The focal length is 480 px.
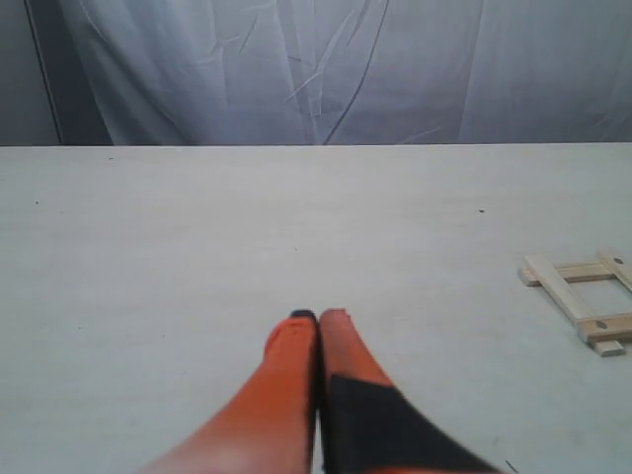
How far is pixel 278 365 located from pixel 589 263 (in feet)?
1.49

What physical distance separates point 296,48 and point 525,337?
52.7cm

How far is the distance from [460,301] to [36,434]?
1.045 feet

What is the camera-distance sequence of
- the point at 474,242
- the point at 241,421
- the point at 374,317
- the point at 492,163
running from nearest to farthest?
the point at 241,421
the point at 374,317
the point at 474,242
the point at 492,163

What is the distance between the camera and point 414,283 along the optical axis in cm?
43.0

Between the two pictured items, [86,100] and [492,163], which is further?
[86,100]

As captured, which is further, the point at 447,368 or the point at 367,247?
the point at 367,247

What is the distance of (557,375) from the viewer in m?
0.35

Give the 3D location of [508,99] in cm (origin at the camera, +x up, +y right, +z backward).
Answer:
(18.9, 31.6, -79.8)

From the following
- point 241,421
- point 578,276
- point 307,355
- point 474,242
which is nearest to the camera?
point 241,421

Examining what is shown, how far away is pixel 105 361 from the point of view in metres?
0.34

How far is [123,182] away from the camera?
1.861ft

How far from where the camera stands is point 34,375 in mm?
331

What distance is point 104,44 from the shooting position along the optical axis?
763 millimetres

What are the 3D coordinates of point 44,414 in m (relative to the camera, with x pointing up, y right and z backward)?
(-0.124, -0.168, -0.306)

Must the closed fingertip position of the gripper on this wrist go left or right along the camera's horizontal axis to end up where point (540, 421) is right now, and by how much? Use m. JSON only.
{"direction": "right", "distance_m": 0.144}

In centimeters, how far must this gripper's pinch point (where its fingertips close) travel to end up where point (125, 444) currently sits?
23.1

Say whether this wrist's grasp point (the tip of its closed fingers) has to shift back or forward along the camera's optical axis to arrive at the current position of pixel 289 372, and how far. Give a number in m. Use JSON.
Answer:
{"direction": "back", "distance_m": 0.034}

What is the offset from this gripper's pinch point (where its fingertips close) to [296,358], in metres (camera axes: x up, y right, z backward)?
(0.005, -0.005, 0.029)

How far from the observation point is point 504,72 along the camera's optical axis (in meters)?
0.77

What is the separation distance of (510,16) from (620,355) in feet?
1.76

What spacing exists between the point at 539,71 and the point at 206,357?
0.69m

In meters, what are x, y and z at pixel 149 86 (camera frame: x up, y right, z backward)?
(0.207, -0.266, -0.788)

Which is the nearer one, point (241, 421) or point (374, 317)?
point (241, 421)

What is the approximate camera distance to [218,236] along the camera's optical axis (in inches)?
18.89

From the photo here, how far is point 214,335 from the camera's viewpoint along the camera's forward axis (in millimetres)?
368

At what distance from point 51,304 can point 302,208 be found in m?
0.26
